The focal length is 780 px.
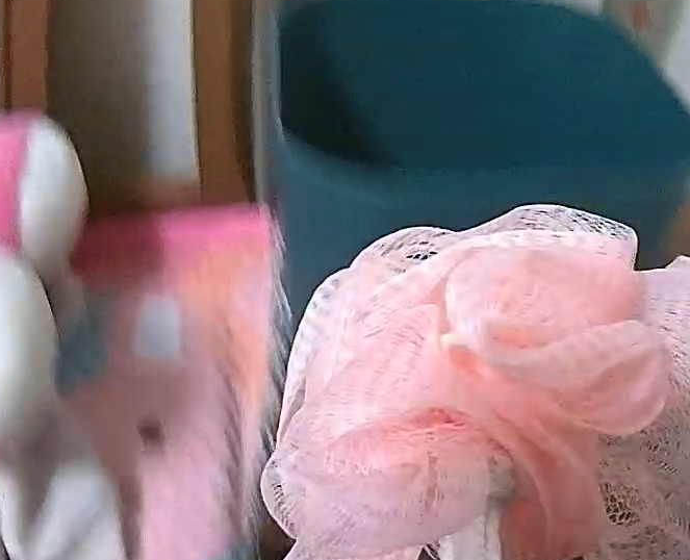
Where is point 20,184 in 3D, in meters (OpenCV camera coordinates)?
(-0.222, -0.069, 0.494)

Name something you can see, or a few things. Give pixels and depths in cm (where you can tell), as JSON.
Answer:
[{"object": "dark teal bin", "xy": [477, 133], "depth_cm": 54.3}, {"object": "pink mesh bath pouf", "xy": [508, 404]}]

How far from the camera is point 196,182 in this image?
25.98 inches

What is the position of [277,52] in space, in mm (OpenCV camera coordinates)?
(-39, -120, 399)

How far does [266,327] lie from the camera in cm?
61.1

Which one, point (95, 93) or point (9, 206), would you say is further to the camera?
point (95, 93)

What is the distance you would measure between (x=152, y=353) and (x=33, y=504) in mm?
175

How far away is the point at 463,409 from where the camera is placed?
0.367ft

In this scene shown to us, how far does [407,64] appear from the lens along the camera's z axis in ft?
1.654

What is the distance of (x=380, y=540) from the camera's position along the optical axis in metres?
0.111

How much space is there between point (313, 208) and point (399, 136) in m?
0.218

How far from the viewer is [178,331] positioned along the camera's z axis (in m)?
0.599

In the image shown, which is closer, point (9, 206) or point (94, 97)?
point (9, 206)

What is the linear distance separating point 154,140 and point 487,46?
1.037 feet

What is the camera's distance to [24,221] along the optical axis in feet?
1.610

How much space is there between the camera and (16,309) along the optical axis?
0.395m

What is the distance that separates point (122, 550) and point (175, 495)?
0.192ft
